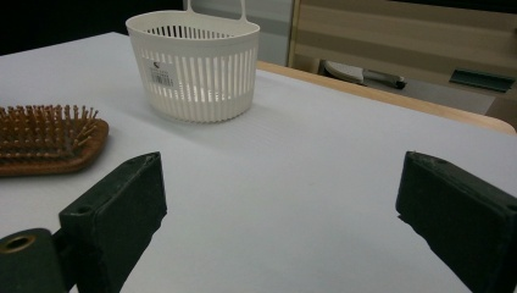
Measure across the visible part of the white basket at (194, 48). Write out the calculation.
True size ≈ 14.3 cm
Edge pixels: (141, 79), (257, 45)
Apparent size = √((257 - 141)² + (79 - 45)²) = 121 px
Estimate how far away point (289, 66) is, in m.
1.537
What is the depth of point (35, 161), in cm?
23.0
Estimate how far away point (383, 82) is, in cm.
192.6
